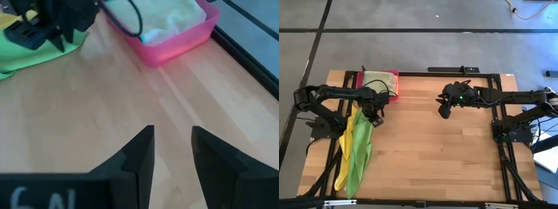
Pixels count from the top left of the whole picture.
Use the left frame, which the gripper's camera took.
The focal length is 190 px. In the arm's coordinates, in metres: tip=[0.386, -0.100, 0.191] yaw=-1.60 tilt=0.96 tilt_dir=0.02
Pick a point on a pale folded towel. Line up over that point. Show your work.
Pale folded towel: pixel (170, 17)
Spot straight below the gripper: (173, 193)
Gap right in the image ≈ 0.007 m
Gap up in the image ≈ 0.335 m
Image right, in the arm's axes = (cos(yaw), sin(yaw)) = (cos(-1.60), sin(-1.60)) = (-0.029, -1.000)
Image up, in the arm's axes = (-sin(yaw), cos(yaw)) = (1.000, -0.029)
Move = gap right × image right + gap up × image up = 0.007 × (-0.029, -1.000) + 0.335 × (1.000, -0.029) = (0.335, -0.017) m
Goal = tip + move = (0.386, -0.100) + (0.335, -0.017) = (0.721, -0.117) m
Length of the move = √(0.335² + (-0.017)²) = 0.335 m
Lined up already (within 0.02 m)? 0.335 ≥ 0.02, so no
